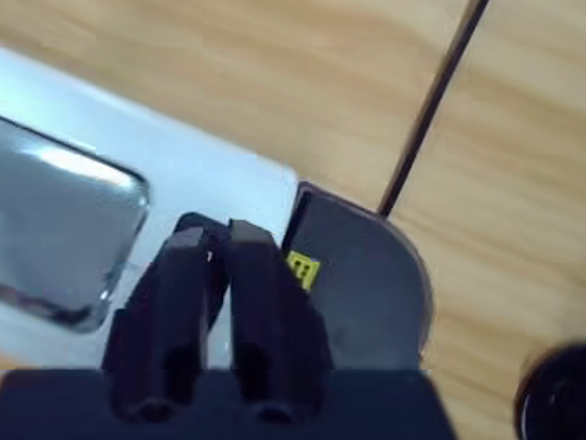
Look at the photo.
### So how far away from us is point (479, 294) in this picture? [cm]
38 cm.

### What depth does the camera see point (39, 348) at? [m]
0.14 m.

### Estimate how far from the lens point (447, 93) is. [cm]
39 cm.

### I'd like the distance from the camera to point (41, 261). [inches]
5 in.

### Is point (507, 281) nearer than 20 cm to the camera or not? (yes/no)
No.

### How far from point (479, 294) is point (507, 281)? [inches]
1 in.

